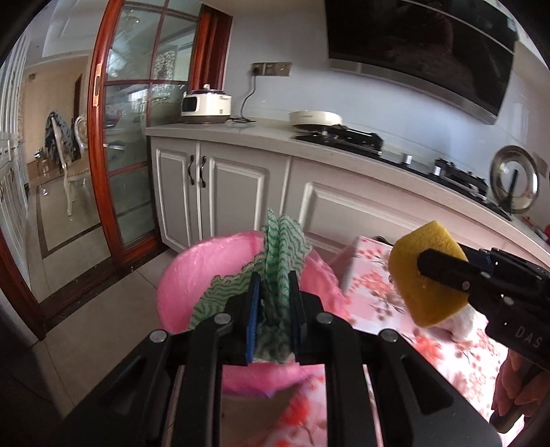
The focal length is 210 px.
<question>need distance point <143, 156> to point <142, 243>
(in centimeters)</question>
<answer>Just about 54.9 cm.</answer>
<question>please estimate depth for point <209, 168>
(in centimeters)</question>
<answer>The depth is 75.3 cm.</answer>
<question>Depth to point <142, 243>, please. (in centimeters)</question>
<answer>Its depth is about 117.2 cm.</answer>
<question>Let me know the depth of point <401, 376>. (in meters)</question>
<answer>It's roughly 0.043 m from the lens.</answer>
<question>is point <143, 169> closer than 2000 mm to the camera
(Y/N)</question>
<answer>Y</answer>
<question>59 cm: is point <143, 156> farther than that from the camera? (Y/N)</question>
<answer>Y</answer>
